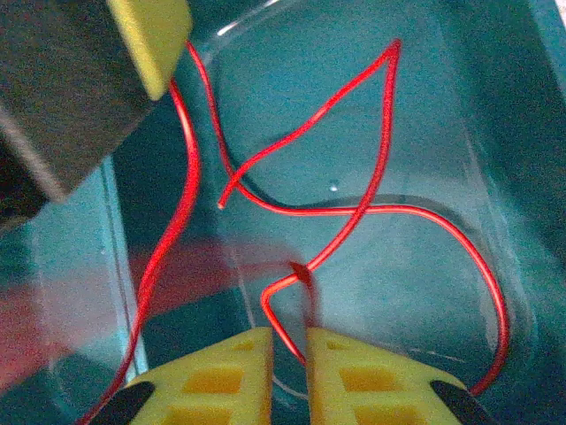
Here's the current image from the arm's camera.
(1) Would the tool's pointing direction hit within 2 inches of the teal tub seen at (478, 150)?
Solution: no
(2) depth from camera for the teal tub seen at (478, 150)
I need it in inches.
Solution: 5.8 inches
